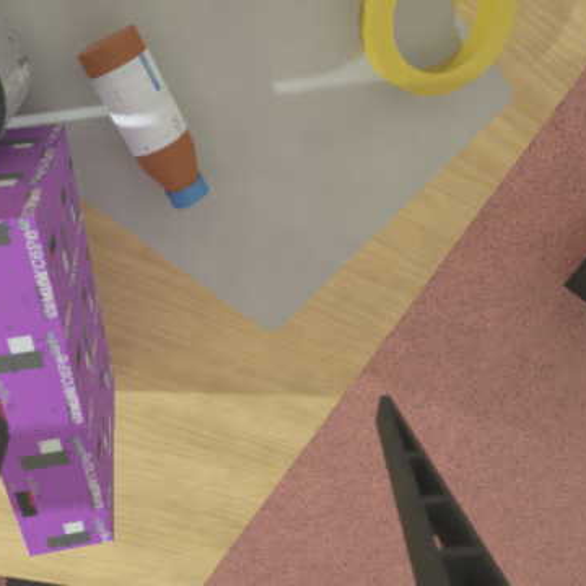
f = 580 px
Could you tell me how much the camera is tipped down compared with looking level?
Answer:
56 deg
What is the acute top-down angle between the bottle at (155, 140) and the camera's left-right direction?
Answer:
68 deg
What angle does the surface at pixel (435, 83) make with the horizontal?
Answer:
0 deg
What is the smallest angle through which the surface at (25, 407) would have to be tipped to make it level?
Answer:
0 deg
